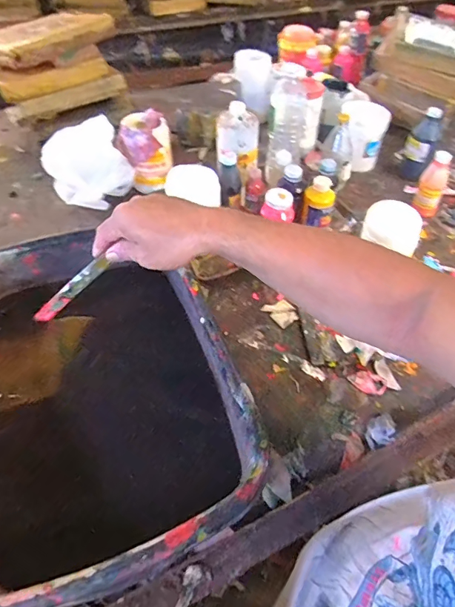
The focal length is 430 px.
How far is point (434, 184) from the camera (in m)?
0.917
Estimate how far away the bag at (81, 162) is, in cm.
88.6
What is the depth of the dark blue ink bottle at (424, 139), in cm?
102.8
